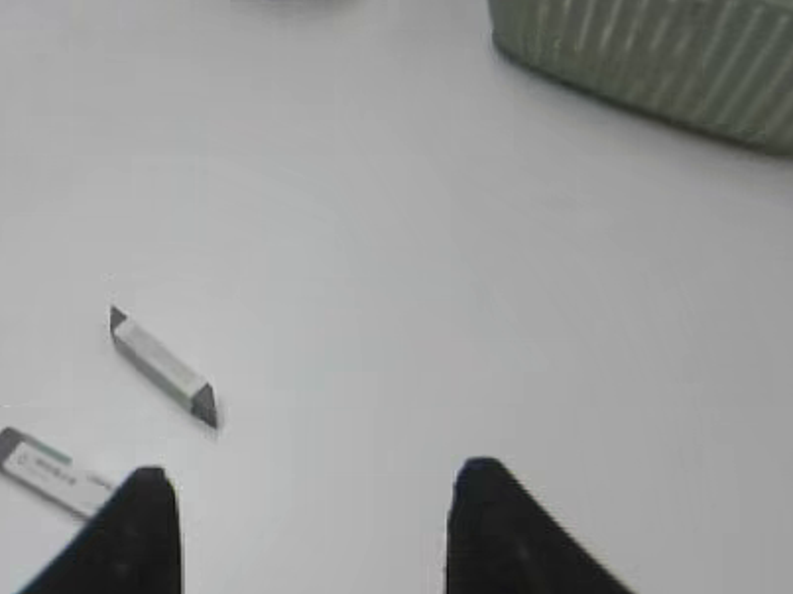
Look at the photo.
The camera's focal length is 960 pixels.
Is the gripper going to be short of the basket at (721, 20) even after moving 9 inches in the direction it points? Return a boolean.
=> true
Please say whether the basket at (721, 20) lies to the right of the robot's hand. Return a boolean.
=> true
